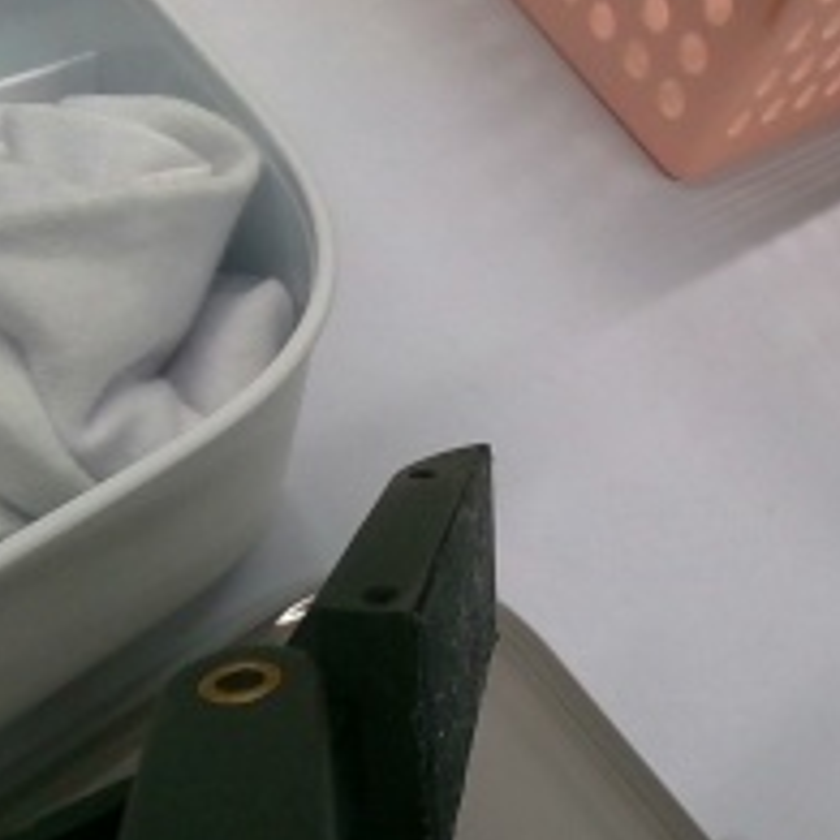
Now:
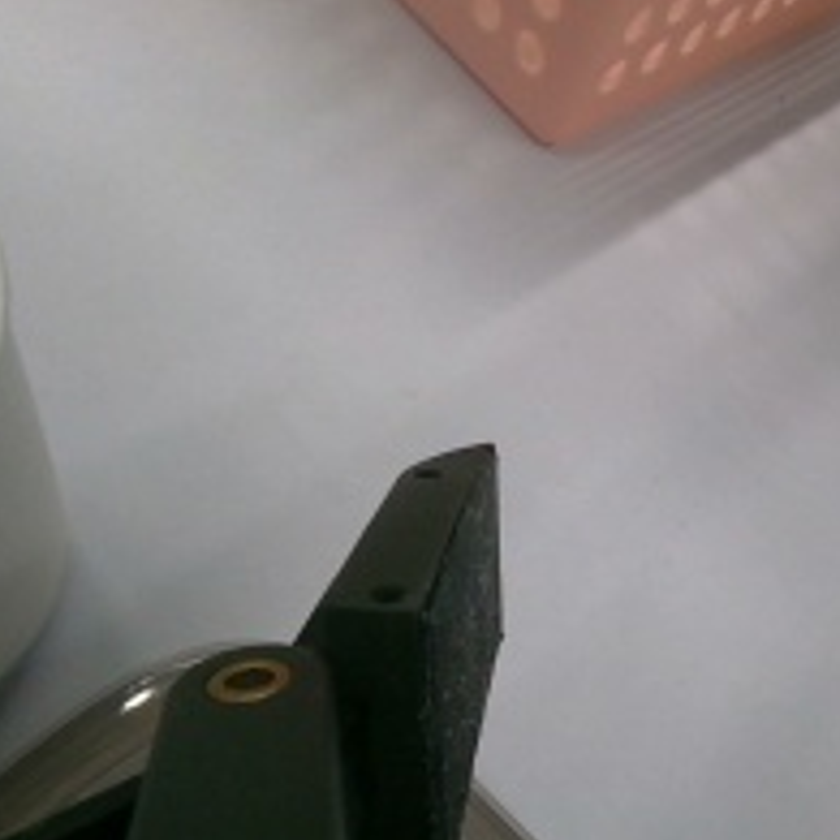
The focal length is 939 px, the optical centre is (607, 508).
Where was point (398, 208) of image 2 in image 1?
[544, 221]
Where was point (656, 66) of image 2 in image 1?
[774, 117]
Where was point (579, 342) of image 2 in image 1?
[690, 347]
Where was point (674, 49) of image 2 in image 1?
[789, 104]
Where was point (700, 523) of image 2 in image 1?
[785, 509]
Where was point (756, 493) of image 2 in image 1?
[834, 488]
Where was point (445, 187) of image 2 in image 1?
[583, 206]
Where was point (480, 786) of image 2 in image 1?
[595, 705]
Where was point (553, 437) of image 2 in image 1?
[665, 424]
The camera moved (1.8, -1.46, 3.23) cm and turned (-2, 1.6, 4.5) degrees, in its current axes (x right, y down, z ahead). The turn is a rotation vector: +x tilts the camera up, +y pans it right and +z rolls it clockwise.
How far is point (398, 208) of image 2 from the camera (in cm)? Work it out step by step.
Match in image 1: (544, 221)
Lens distortion: small
With the camera's turn undone = (544, 221) rotated by (2, -1.6, -4.5) degrees = (493, 191)
Parallax in x = 493 − 398 = 95 px
Pixels from centre = 493 − 607 = -114 px
Depth = (focal length × move right − pixels from centre × move ahead) ÷ parallax = (939 × 1.8 − (-114) × 3.23) ÷ 95 = (1690.2 − (-368.22)) ÷ 95 = 2058.42 ÷ 95 = 21.7 cm
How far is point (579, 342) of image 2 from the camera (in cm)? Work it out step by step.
Match in image 1: (690, 347)
Lens distortion: small
With the camera's turn undone = (690, 347) rotated by (2, -1.6, -4.5) degrees = (650, 308)
Parallax in x = 650 − 579 = 71 px
Pixels from centre = 650 − 607 = 43 px
Depth = (focal length × move right − pixels from centre × move ahead) ÷ parallax = (939 × 1.8 − 43 × 3.23) ÷ 71 = (1690.2 − 138.89) ÷ 71 = 1551.31 ÷ 71 = 21.8 cm
